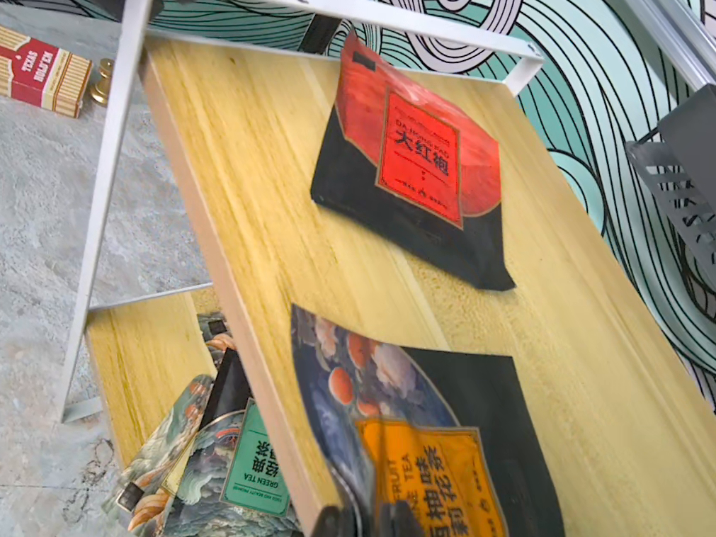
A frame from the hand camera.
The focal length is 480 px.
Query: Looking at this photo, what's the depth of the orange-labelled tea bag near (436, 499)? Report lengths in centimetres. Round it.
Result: 12 cm
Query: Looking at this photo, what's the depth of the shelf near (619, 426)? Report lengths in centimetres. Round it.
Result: 17 cm
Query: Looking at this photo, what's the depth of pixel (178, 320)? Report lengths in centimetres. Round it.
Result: 28 cm
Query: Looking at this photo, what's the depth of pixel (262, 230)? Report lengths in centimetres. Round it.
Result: 13 cm
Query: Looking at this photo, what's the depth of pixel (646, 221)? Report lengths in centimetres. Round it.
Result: 48 cm
